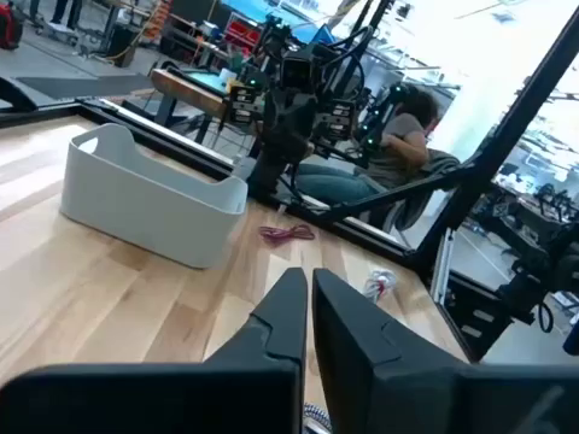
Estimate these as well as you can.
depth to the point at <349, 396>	7.0 cm.
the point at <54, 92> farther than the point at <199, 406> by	312.2 cm.
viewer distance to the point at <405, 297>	66.7 cm.
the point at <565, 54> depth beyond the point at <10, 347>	41.3 cm.
